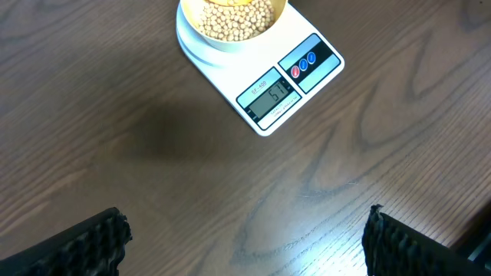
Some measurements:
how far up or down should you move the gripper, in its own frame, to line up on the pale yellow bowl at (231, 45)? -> Up 0.042 meters.
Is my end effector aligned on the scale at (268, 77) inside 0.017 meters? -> Nope.
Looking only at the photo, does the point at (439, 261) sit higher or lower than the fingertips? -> Lower.
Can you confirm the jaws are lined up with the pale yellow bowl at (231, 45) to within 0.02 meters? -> Nope.
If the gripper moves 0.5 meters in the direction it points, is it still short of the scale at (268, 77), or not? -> Nope.
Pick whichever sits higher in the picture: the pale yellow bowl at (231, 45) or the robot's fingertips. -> The pale yellow bowl at (231, 45).
